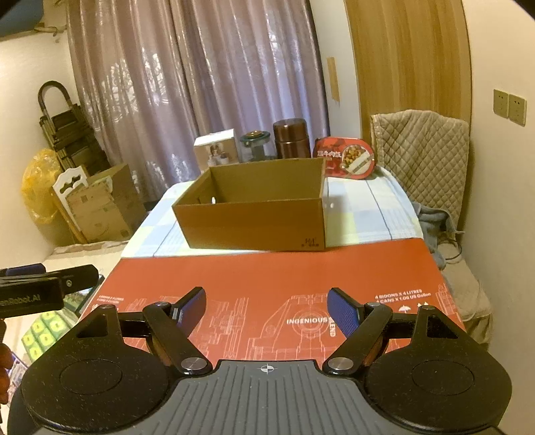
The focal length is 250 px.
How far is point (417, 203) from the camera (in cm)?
80.2
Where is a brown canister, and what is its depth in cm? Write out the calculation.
Location: (290, 133)
Endpoints: (274, 140), (308, 137)
Size in the image = sqrt((308 - 274)^2 + (140 - 137)^2) = 34 px
Actual size: about 10.8 cm
Depth = focal length * actual size / size in the image = 250 * 10.8 / 34 = 79.4 cm
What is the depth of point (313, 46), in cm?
120.4
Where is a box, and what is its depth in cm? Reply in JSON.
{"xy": [262, 206], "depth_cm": 48.1}
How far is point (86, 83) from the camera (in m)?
1.382
